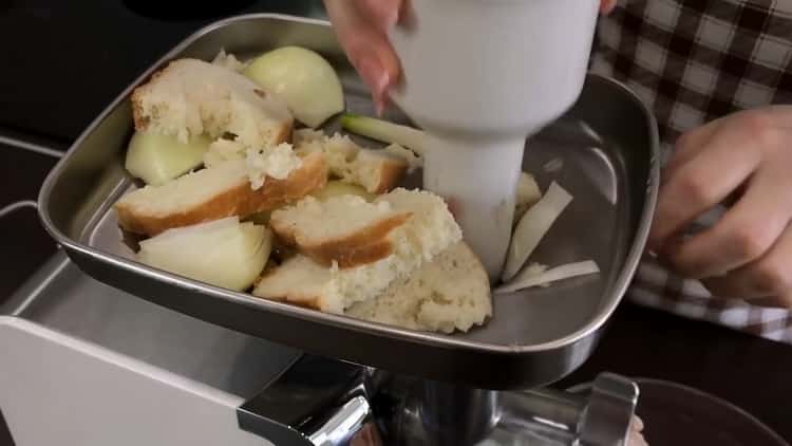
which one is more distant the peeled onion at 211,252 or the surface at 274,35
surface at 274,35
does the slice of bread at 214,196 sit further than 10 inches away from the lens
yes
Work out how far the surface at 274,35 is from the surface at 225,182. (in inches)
6
